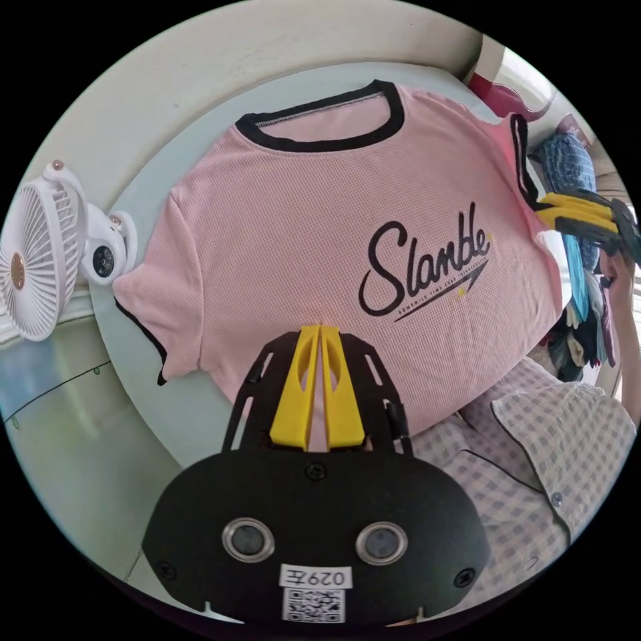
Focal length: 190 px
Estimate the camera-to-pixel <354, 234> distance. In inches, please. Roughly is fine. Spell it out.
Seven inches
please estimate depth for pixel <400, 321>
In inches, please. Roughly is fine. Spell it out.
Eight inches
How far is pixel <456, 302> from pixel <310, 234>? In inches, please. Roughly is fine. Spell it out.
Seven inches
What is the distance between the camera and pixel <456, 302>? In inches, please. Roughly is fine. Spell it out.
Eight inches
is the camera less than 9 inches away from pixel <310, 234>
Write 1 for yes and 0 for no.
1
